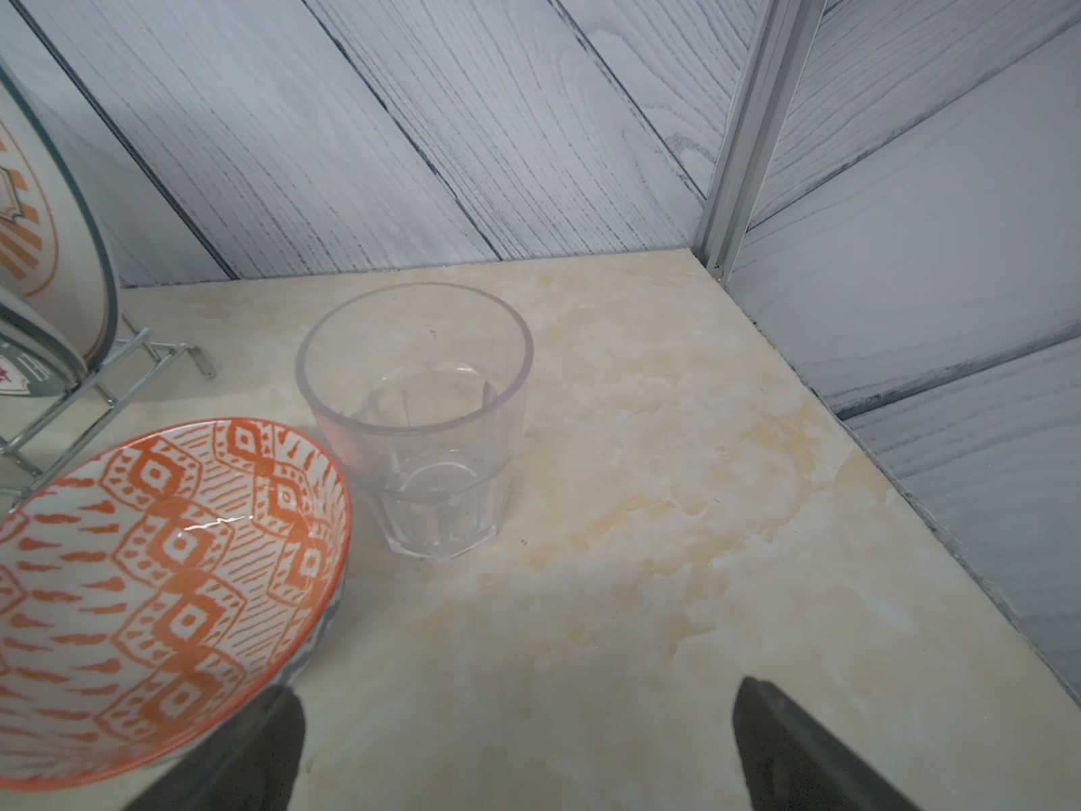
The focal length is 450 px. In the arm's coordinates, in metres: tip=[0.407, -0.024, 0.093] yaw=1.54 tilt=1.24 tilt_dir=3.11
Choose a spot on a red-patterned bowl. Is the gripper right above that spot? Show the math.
Red-patterned bowl: at (140, 591)
Where the gripper would land: (518, 771)
Offset right in the image ~ -0.147 m
Offset up in the image ~ 0.049 m
Image right, in the arm's axes = (cos(yaw), sin(yaw)) = (cos(1.54), sin(1.54)) = (0.031, 1.000)
Image up, in the arm's axes = (-sin(yaw), cos(yaw)) = (-1.000, 0.031)
Move = offset right * image right + offset up * image up = -0.147 * (0.031, 1.000) + 0.049 * (-1.000, 0.031) = (-0.054, -0.145) m
New position = tip + move = (0.407, -0.024) + (-0.054, -0.145) = (0.353, -0.169) m
Distance to move = sqrt((-0.054)**2 + (-0.145)**2) = 0.155 m
Lined up (within 0.02 m)? 0.155 >= 0.02, so no
